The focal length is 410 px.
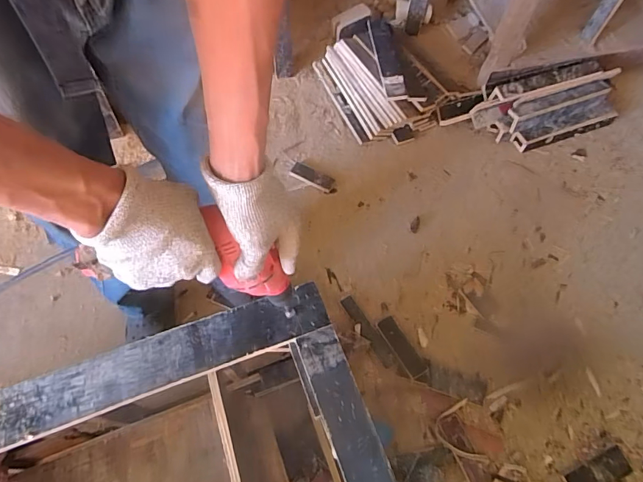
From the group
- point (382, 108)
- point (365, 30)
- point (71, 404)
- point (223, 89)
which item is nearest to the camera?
point (223, 89)

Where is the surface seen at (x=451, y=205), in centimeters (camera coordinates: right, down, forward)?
(40.1, -10.8, 126.4)

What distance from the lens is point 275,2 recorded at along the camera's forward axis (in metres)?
0.315

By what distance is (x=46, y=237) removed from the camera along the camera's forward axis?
116.0cm

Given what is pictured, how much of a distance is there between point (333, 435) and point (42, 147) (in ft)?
1.533

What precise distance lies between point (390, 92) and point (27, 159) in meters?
1.185

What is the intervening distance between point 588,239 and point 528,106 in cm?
45.1

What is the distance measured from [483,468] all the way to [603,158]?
108.3 centimetres

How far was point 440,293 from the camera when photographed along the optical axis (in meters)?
1.120

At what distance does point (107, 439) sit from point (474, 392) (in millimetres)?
787

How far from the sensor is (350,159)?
4.379ft

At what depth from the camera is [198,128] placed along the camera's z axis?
22.61 inches

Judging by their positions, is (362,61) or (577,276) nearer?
(577,276)

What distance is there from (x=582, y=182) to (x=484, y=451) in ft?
3.010

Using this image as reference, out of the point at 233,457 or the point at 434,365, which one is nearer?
the point at 233,457

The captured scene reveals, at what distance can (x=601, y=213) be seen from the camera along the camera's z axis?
4.126ft

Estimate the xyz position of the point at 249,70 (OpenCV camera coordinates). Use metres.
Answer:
(-0.056, -0.134, 0.333)

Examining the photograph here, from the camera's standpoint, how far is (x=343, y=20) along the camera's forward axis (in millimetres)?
1533

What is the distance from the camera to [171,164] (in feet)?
2.065

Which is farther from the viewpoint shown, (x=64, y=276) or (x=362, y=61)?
(x=362, y=61)

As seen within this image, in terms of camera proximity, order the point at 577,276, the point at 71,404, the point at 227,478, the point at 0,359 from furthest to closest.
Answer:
the point at 577,276 > the point at 0,359 > the point at 227,478 > the point at 71,404

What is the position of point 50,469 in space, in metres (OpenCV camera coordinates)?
(-0.448, 0.379, 0.685)

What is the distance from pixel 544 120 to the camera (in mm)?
1343
